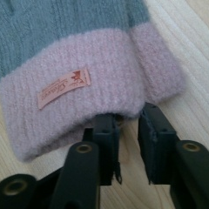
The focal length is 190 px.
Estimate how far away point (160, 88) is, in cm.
10.2
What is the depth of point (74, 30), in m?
0.116
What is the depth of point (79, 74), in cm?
8.7
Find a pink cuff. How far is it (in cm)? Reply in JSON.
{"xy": [69, 87], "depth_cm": 8.6}
